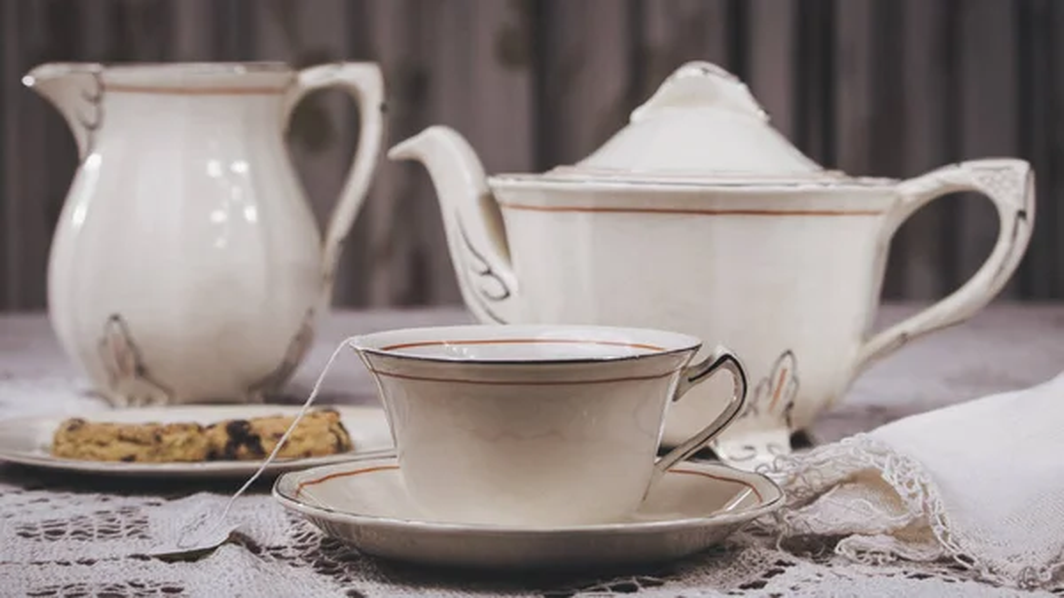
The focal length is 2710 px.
The saucer appears at a camera distance of 78.1 cm.
The teapot lid appears at a camera distance of 102.1 cm.
The white porcelain teapot seen at [710, 249] appears at a camera distance of 97.5 cm.
The spot at pixel [1048, 439] appears at a camera distance of 86.0 cm.
The teacup appears at a camera distance of 79.8 cm.
